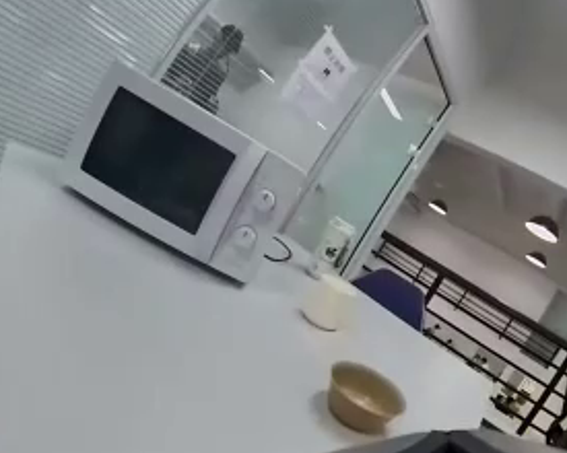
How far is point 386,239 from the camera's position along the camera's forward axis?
9.408ft

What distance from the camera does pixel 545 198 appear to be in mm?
3193

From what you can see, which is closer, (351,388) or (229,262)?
(351,388)

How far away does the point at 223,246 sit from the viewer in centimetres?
61.2

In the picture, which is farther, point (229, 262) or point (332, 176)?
point (332, 176)

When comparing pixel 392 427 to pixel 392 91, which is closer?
pixel 392 427

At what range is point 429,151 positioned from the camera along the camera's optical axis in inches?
102.71

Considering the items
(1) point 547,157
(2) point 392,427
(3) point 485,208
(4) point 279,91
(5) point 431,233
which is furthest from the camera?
(5) point 431,233

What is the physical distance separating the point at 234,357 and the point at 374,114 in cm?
206.2

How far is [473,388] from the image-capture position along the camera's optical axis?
2.055 feet

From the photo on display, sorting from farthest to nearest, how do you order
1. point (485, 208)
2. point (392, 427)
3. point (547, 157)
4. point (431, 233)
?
point (431, 233), point (485, 208), point (547, 157), point (392, 427)

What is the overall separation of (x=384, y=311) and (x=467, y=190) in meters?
3.936

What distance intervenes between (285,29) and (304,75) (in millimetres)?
252

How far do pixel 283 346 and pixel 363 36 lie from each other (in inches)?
69.14

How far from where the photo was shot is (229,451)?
0.876 feet

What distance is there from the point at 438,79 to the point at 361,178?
1027mm

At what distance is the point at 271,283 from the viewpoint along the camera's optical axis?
756 millimetres

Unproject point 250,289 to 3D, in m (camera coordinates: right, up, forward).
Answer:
(-0.070, -0.125, 0.663)

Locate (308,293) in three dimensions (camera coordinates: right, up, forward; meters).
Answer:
(0.057, -0.169, 0.806)

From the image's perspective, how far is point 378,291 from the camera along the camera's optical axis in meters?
1.451

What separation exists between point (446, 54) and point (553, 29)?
113.1 cm

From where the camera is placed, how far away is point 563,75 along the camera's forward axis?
2011mm

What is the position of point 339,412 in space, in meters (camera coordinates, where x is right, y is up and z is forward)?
(0.053, -0.231, 0.349)
